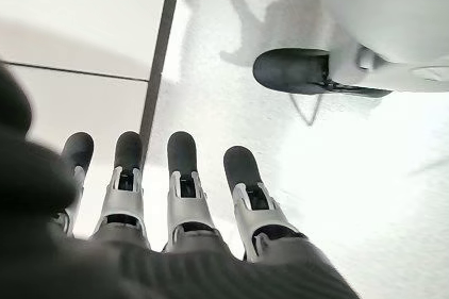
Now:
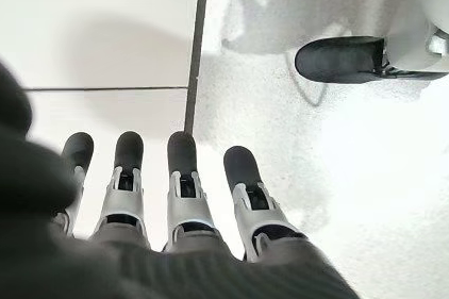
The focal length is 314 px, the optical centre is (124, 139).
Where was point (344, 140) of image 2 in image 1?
[290, 147]
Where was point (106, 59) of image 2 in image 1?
[59, 42]
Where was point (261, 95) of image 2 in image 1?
[219, 97]
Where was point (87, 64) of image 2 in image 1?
[37, 44]
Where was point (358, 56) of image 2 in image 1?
[308, 68]
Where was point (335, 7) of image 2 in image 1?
[294, 19]
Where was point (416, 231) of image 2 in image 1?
[347, 238]
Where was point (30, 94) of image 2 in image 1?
out of view
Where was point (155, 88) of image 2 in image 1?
[113, 79]
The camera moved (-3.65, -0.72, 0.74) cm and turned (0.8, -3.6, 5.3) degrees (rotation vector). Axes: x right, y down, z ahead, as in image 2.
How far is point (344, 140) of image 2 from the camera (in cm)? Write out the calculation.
Same point in image 1: (290, 147)
Lens distortion: small
Without the rotation = (290, 147) rotated by (-0.8, 3.6, -5.3) degrees = (316, 135)
Shift in x = 316 − 344 = -28 px
Pixels from centre = 316 − 124 = 192 px
Depth = (focal length × move right − pixels from centre × move ahead) ÷ shift = (314 × (-3.65) − 192 × 0.74) ÷ (-28) = (-1146.1 − 142.08) ÷ (-28) = -1288.18 ÷ (-28) = 46.0 cm
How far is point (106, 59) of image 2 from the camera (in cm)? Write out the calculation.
Same point in image 1: (59, 42)
Lens distortion: small
Without the rotation = (59, 42) rotated by (-0.8, 3.6, -5.3) degrees = (71, 53)
Shift in x = 71 − 106 = -35 px
Pixels from centre = 71 − 124 = -53 px
Depth = (focal length × move right − pixels from centre × move ahead) ÷ shift = (314 × (-3.65) − (-53) × 0.74) ÷ (-35) = (-1146.1 − (-39.22)) ÷ (-35) = -1106.88 ÷ (-35) = 31.6 cm
